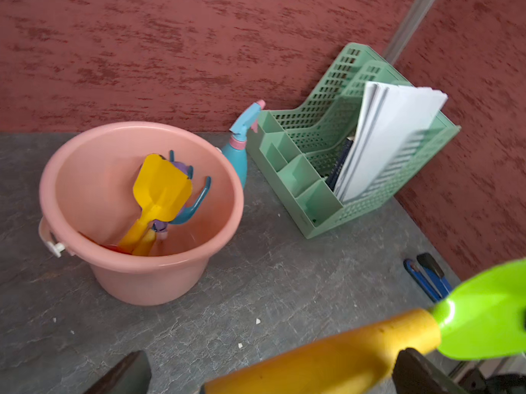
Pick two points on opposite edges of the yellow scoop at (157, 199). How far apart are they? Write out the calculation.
True size: about 12.6 cm
Edge pixels: (138, 243), (173, 164)
Size in the image = sqrt((173 - 138)^2 + (243 - 164)^2) = 86 px
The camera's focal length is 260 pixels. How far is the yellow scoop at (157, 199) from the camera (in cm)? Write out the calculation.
Depth = focal length * true size / size in the image = 260 * 12.6 / 86 = 38.1 cm
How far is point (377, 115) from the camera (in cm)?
50.9
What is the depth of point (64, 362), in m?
0.33
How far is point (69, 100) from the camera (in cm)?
51.2
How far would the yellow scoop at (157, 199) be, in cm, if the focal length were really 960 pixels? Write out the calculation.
Depth = focal length * true size / size in the image = 960 * 12.6 / 86 = 140.7 cm
